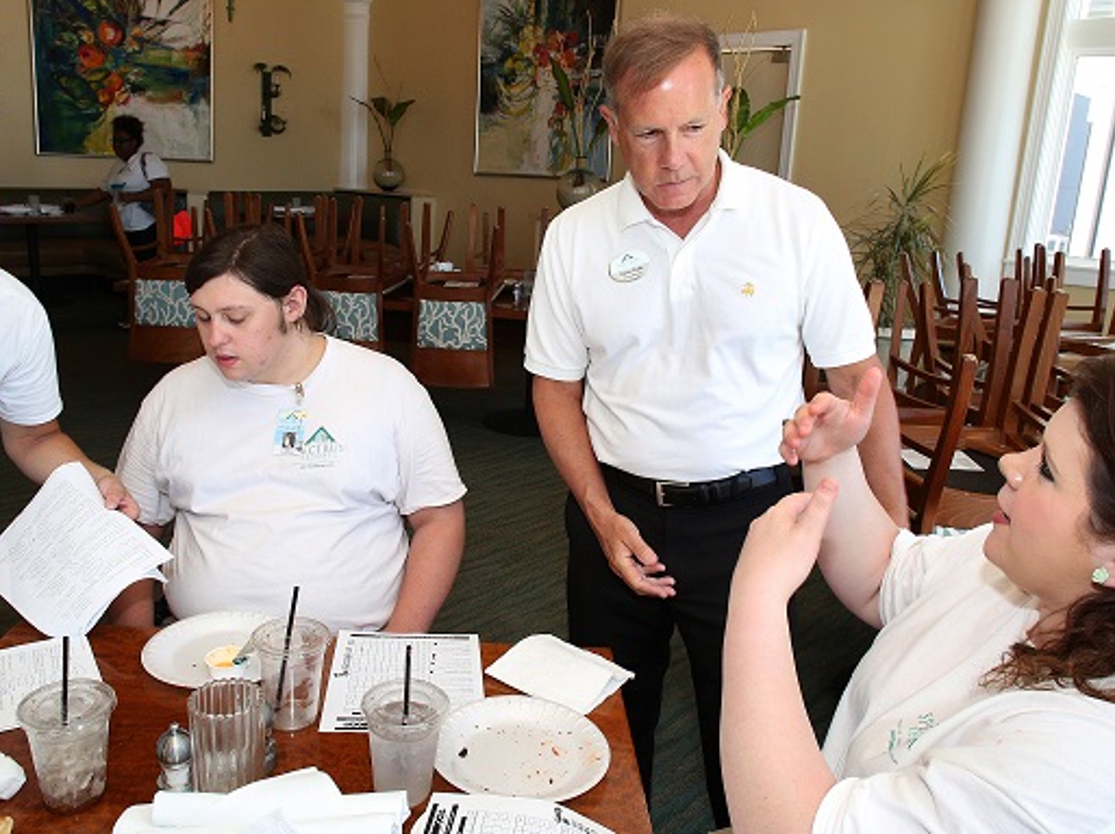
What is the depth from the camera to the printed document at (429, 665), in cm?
138.4
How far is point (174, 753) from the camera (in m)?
1.094
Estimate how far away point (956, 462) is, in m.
2.936
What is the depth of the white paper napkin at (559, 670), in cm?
137.5
